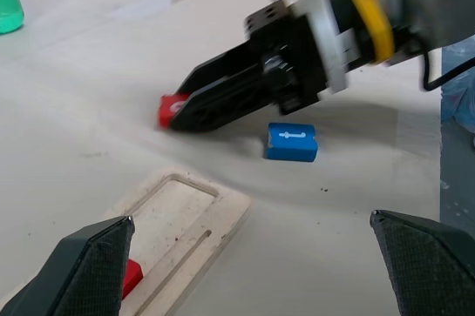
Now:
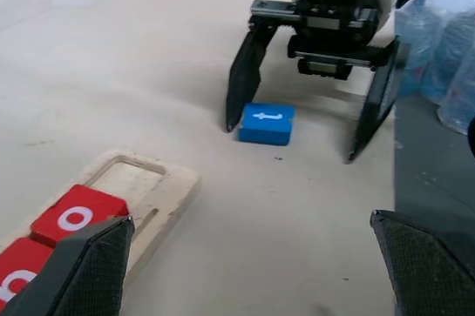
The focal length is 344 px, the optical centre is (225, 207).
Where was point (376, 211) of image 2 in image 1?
on the gripper
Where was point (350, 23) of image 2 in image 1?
moved
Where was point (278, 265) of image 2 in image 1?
[327, 298]
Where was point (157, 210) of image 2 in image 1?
[210, 232]
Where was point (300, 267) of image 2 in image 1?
[349, 302]
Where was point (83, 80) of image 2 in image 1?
[137, 95]
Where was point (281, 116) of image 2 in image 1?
moved
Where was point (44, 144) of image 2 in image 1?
[101, 156]
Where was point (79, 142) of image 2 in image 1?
[134, 156]
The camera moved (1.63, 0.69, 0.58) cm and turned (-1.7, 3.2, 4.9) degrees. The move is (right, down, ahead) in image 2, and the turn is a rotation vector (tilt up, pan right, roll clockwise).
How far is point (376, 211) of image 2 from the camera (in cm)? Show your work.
In image 1: it moves with the camera, so can't triangulate
Depth ≈ 10.1 cm
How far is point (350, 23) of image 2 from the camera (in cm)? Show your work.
In image 1: it moved, so can't triangulate
Depth ≈ 19.0 cm
